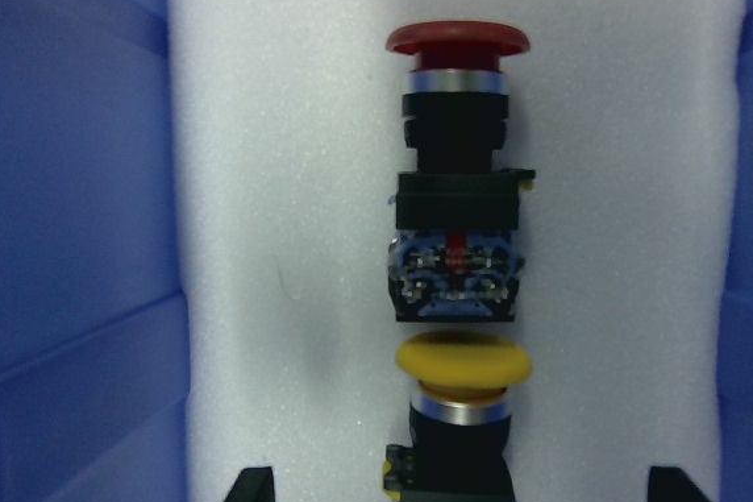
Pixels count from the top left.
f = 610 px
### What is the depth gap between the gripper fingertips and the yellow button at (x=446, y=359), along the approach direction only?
About 0.014m, forward only.

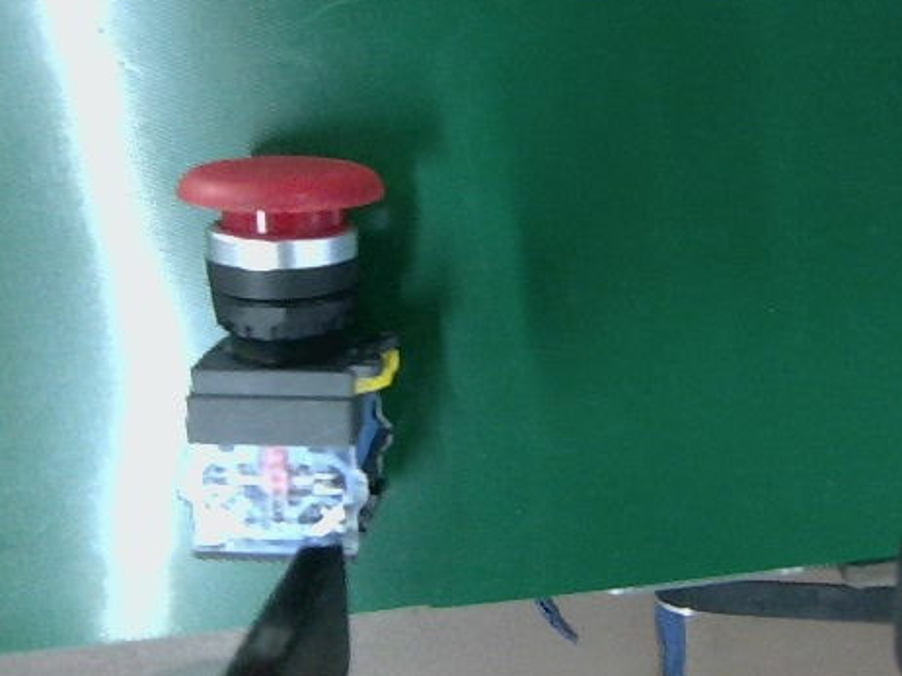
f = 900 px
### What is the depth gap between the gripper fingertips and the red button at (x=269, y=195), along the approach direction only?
About 0.016m, forward only.

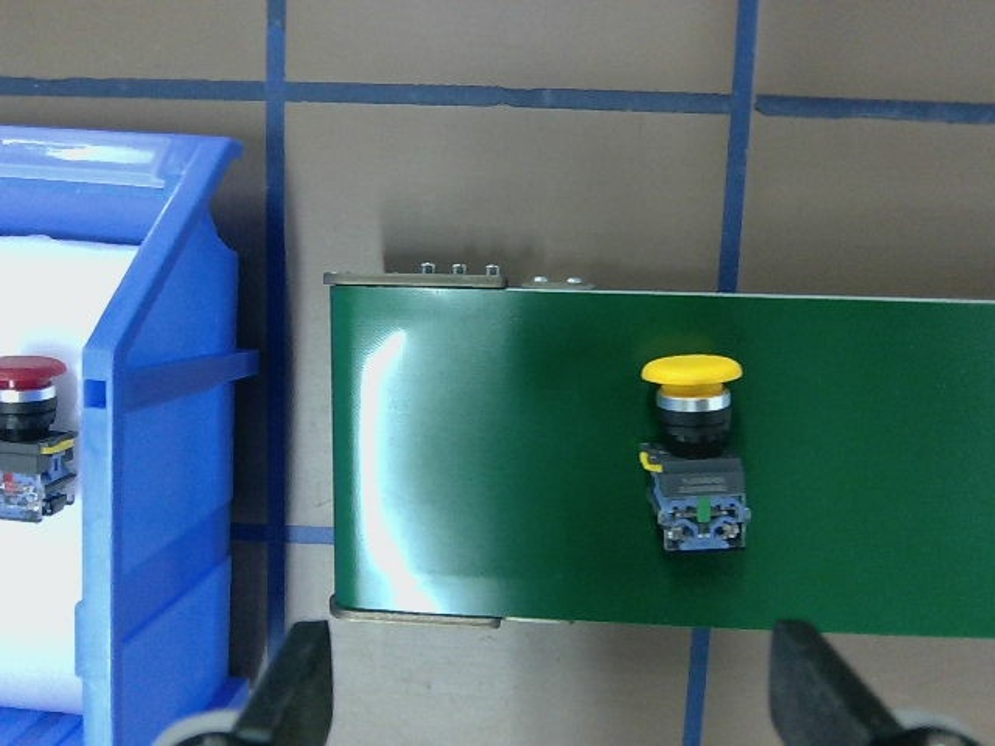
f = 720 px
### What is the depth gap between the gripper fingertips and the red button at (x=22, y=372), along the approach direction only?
About 0.189m, forward only.

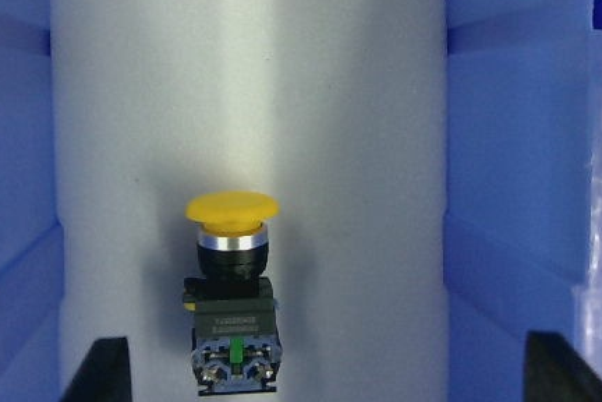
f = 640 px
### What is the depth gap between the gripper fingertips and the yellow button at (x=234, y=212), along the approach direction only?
About 0.095m, forward only.

